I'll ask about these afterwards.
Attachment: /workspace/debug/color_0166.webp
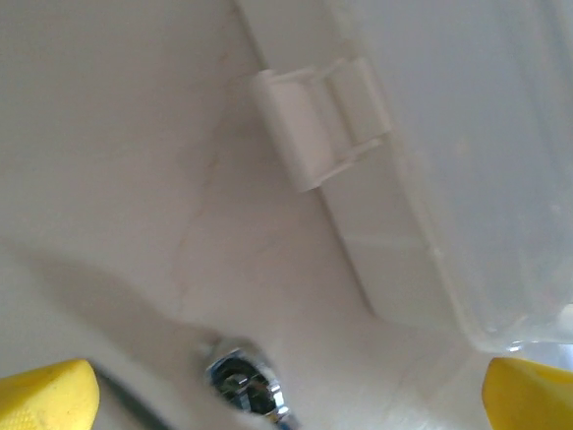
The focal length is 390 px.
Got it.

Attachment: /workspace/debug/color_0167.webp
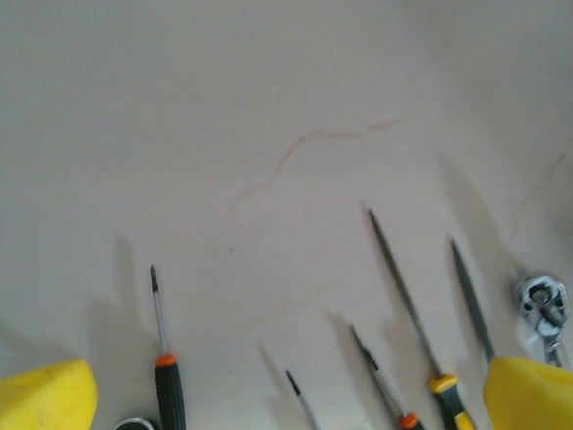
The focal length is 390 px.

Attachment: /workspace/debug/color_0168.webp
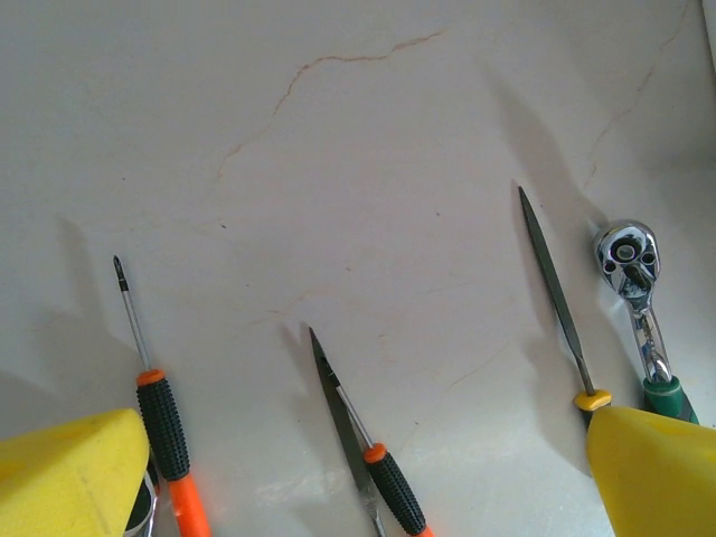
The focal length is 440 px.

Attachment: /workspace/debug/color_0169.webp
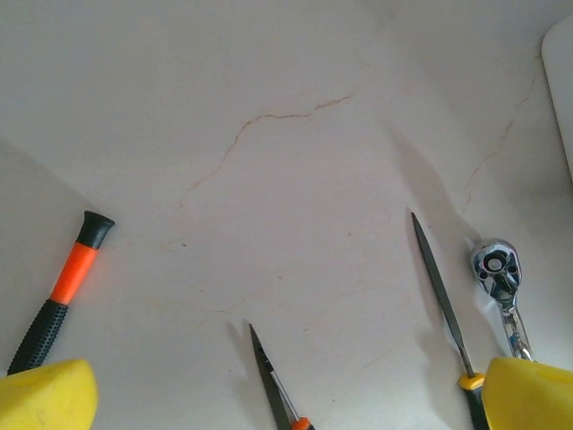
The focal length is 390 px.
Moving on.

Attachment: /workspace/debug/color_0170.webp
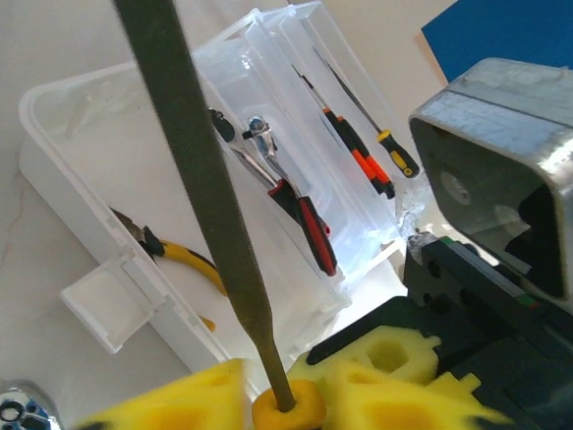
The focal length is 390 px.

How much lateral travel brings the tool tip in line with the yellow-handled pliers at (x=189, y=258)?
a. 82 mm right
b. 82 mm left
b.
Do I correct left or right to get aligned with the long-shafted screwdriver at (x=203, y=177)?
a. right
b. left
b.
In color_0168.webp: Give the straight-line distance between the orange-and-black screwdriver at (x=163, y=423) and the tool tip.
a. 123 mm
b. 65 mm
a.
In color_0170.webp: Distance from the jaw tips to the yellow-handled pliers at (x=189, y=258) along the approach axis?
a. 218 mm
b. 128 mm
a.
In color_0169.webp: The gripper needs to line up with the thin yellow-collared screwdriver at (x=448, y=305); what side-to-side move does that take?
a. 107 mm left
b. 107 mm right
b.
